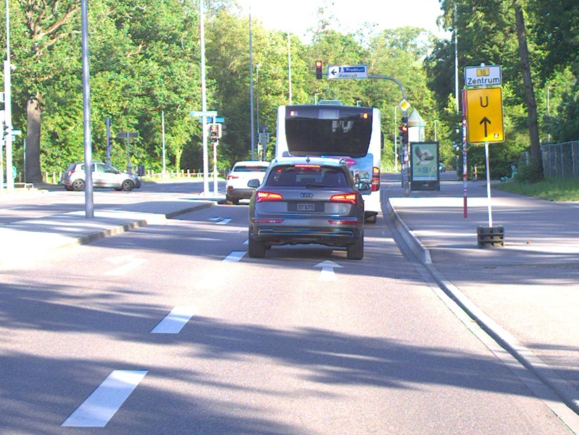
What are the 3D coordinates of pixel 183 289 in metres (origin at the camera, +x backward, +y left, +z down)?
(-22.61, 1.32, 0.89)

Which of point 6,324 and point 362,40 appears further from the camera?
point 362,40

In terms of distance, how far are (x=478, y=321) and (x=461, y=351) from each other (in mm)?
3222

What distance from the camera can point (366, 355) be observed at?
50.0 ft

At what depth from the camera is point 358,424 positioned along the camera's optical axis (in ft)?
36.4

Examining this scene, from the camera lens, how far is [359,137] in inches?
1689

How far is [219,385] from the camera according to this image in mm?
12833

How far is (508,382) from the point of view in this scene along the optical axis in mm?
13390

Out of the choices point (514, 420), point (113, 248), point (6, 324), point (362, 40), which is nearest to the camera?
point (514, 420)

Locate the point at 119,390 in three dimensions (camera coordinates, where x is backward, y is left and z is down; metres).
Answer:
(-12.46, 1.17, 1.18)

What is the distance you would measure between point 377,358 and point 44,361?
8.99ft

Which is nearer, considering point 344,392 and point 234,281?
point 344,392

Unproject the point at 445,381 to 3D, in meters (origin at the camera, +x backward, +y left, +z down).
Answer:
(-13.36, -1.15, 1.20)

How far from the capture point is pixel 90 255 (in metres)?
29.6

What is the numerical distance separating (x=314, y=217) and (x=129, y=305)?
894 cm

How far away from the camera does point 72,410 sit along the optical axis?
37.9ft

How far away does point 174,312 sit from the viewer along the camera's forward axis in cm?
1911

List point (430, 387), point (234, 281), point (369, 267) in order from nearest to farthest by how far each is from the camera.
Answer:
point (430, 387) < point (234, 281) < point (369, 267)

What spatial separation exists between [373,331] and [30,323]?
3282mm

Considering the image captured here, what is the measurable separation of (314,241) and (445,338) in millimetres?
11803

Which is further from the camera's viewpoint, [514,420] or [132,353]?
[132,353]

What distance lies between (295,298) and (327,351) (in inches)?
238

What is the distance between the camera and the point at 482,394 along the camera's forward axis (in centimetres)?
1261
